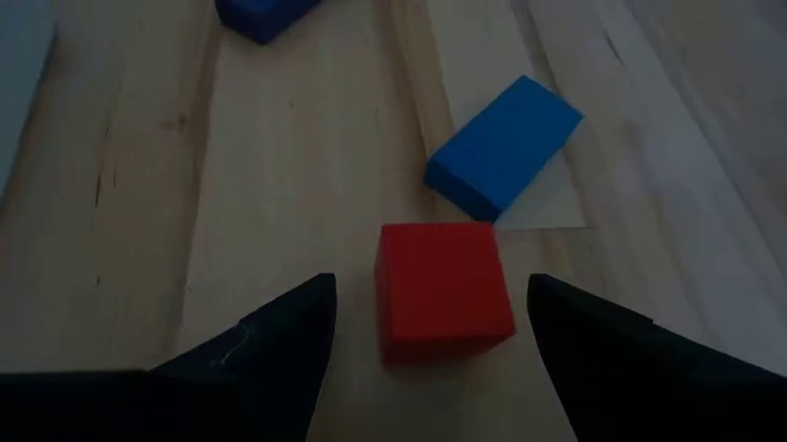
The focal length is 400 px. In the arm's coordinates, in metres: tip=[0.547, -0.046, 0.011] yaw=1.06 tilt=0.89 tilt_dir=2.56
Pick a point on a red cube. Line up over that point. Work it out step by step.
Red cube: at (444, 306)
Going straight down, the gripper lands at: (435, 289)
Gap right in the picture: about -0.001 m
Gap up in the picture: about -0.009 m
Picture right, in the arm's axes = (cos(yaw), sin(yaw)) = (cos(1.06), sin(1.06)) = (0.489, 0.872)
Picture up, in the arm's axes = (-sin(yaw), cos(yaw)) = (-0.872, 0.489)
Move = gap right * picture right + gap up * picture up = -0.001 * (0.489, 0.872) + (-0.009) * (-0.872, 0.489) = (0.007, -0.005) m
Target = tip + move = (0.547, -0.046) + (0.007, -0.005) = (0.554, -0.051) m
Length of the move = sqrt(0.007^2 + (-0.005)^2) = 0.009 m
Lined up to begin with (within 0.02 m)? 0.009 < 0.02, so yes
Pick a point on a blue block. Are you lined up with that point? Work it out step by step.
Blue block: at (487, 163)
Going straight down, the gripper lands at: (435, 289)
Gap right in the picture: about 0.020 m
Gap up in the picture: about 0.047 m
Picture right, in the arm's axes = (cos(yaw), sin(yaw)) = (cos(1.06), sin(1.06)) = (0.489, 0.872)
Picture up, in the arm's axes = (-sin(yaw), cos(yaw)) = (-0.872, 0.489)
Move = gap right * picture right + gap up * picture up = 0.020 * (0.489, 0.872) + 0.047 * (-0.872, 0.489) = (-0.031, 0.040) m
Target = tip + move = (0.547, -0.046) + (-0.031, 0.040) = (0.516, -0.006) m
Length of the move = sqrt((-0.031)^2 + 0.040^2) = 0.051 m
Lined up (within 0.02 m)? 0.051 >= 0.02, so no
